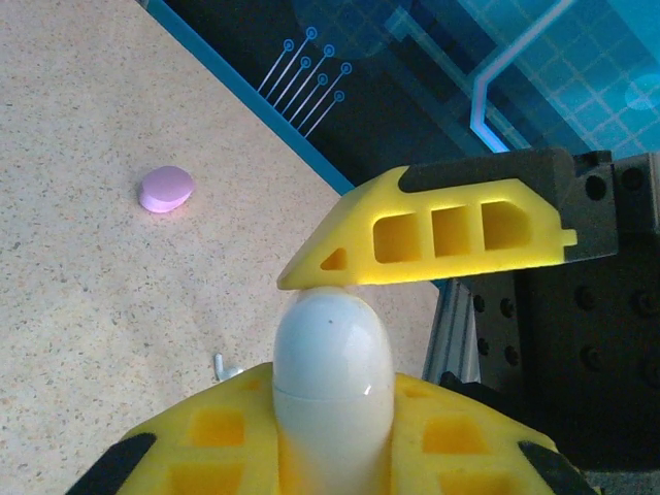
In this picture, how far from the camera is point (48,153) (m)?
It's about 0.38 meters away.
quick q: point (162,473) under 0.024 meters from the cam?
No
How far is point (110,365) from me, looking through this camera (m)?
Maybe 0.31 meters.
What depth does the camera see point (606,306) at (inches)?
Around 4 inches.
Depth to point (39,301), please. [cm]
Estimated at 31 centimeters.
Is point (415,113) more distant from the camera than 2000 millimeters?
No
